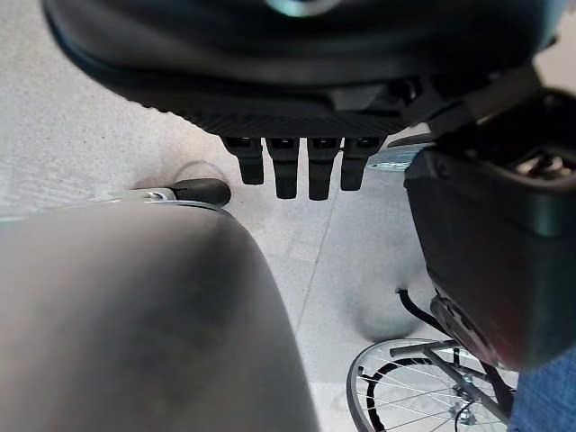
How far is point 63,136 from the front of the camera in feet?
1.655

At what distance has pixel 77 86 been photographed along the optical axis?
0.505 metres

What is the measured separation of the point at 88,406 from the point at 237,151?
98 mm

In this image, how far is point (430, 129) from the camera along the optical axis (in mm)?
62

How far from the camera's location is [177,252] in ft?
0.446

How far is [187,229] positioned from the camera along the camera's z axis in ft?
0.426

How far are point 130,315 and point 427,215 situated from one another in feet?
0.357

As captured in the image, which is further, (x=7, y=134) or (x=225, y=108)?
(x=7, y=134)

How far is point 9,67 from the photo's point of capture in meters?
0.471

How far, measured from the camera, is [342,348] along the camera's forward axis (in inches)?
27.62

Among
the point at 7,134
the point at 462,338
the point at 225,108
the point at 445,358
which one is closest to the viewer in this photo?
the point at 225,108

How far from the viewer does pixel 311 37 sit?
42mm

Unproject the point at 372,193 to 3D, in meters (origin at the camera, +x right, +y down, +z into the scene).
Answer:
(0.174, -0.079, 0.671)

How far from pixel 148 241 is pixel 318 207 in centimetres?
51.0

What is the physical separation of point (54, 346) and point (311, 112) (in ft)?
0.363

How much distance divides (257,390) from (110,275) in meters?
0.078

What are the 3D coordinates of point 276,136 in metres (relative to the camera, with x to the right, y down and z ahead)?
(-0.007, -0.026, 0.079)

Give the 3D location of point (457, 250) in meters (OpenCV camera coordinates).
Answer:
(0.036, 0.006, 0.063)

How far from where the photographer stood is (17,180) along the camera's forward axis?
493 millimetres

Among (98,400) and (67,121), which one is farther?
(67,121)

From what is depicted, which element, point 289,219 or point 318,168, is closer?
point 318,168

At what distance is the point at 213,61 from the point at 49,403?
0.101 metres

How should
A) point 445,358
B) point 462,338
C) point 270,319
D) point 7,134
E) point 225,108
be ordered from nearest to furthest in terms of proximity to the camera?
point 225,108 < point 462,338 < point 270,319 < point 7,134 < point 445,358
